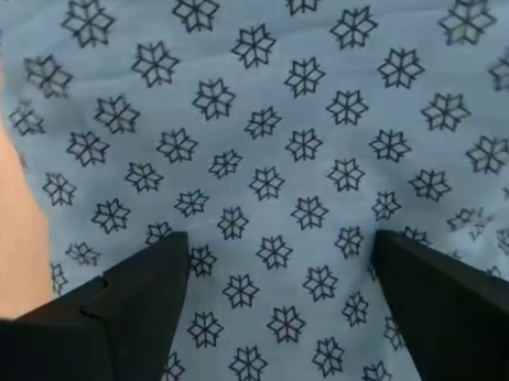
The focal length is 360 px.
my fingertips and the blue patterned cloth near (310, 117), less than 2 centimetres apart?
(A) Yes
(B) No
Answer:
(B) No
